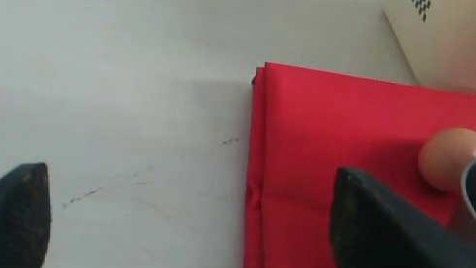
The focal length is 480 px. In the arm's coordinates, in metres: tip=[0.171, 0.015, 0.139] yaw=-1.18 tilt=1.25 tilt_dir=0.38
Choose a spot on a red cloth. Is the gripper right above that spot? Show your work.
Red cloth: at (318, 121)
Spot straight below the gripper: below the picture
Offset right in the picture ≈ 0.101 m
Offset up in the picture ≈ 0.185 m
Picture right, in the arm's axes = (cos(yaw), sin(yaw)) = (cos(-1.18), sin(-1.18)) = (0.381, -0.925)
Picture up, in the arm's axes = (-sin(yaw), cos(yaw)) = (0.925, 0.381)
Move = offset right × picture right + offset up × picture up = 0.101 × (0.381, -0.925) + 0.185 × (0.925, 0.381) = (0.210, -0.023) m
Goal = tip + move = (0.171, 0.015) + (0.210, -0.023) = (0.381, -0.008) m
Length of the move = √(0.210² + (-0.023)²) = 0.211 m
Lined up (within 0.02 m)? 0.211 ≥ 0.02, so no
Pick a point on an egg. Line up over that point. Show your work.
Egg: at (446, 154)
Spot straight below the gripper: below the picture
Offset right in the picture ≈ 0.173 m
Offset up in the picture ≈ 0.142 m
Picture right, in the arm's axes = (cos(yaw), sin(yaw)) = (cos(-1.18), sin(-1.18)) = (0.381, -0.925)
Picture up, in the arm's axes = (-sin(yaw), cos(yaw)) = (0.925, 0.381)
Move = offset right × picture right + offset up × picture up = 0.173 × (0.381, -0.925) + 0.142 × (0.925, 0.381) = (0.197, -0.106) m
Goal = tip + move = (0.171, 0.015) + (0.197, -0.106) = (0.368, -0.091) m
Length of the move = √(0.197² + (-0.106)²) = 0.224 m
Lined up before the move (within 0.02 m)? 0.224 ≥ 0.02, so no
